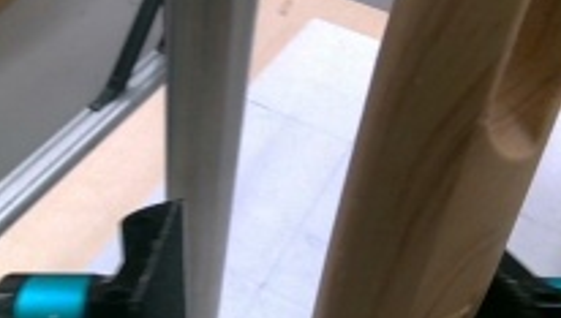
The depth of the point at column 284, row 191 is 0.555 m.
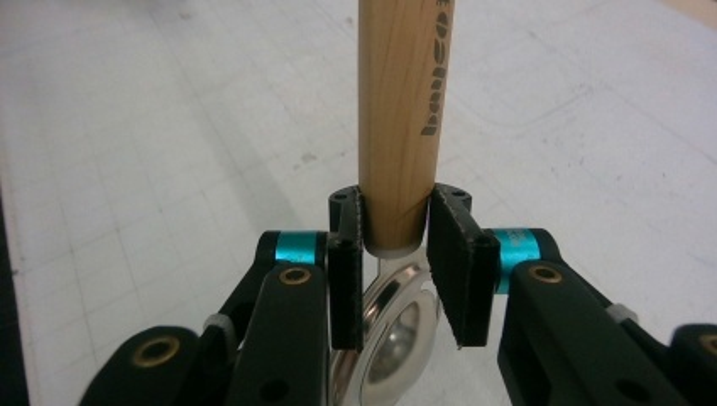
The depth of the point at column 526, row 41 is 0.288 m.
